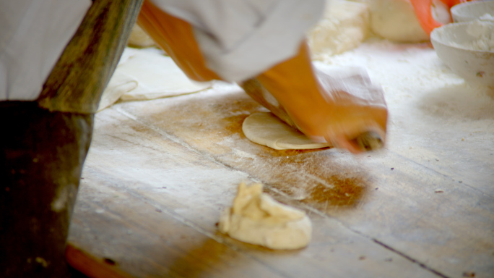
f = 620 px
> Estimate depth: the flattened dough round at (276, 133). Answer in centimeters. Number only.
115.8
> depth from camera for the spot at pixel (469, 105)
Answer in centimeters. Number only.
132.7
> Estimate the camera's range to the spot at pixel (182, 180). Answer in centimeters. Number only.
101.8
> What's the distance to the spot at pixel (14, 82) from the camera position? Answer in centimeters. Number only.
85.5
